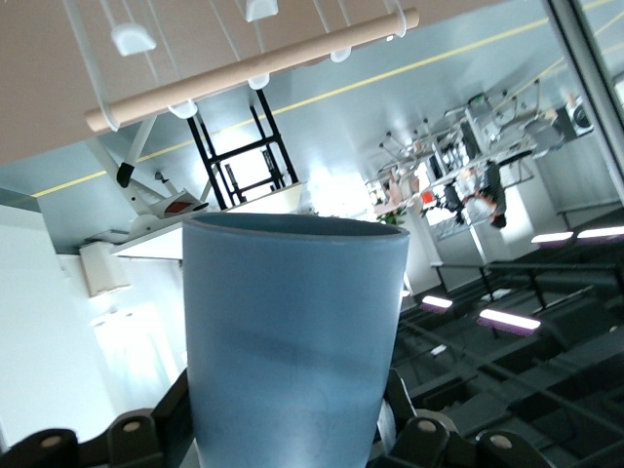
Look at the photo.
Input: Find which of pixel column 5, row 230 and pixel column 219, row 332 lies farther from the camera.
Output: Pixel column 5, row 230.
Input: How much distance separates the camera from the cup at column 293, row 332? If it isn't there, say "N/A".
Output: 104 millimetres.
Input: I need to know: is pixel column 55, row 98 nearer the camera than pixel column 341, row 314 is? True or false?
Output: False.
